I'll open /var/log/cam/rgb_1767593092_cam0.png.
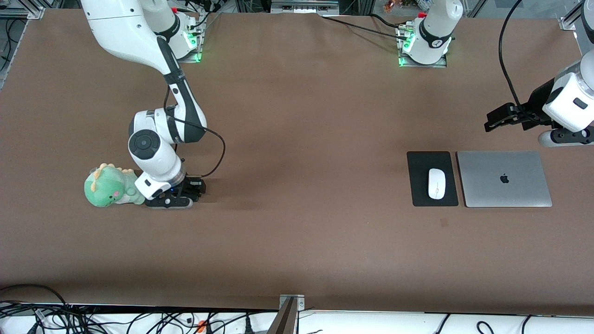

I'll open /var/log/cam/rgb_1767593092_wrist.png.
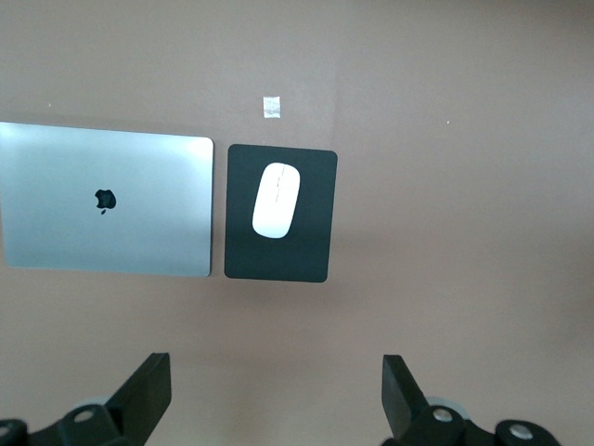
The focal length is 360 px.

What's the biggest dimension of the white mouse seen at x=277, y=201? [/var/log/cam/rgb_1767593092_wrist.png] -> About 11.2 centimetres.
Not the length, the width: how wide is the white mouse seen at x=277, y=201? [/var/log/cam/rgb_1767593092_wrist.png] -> About 5.7 centimetres.
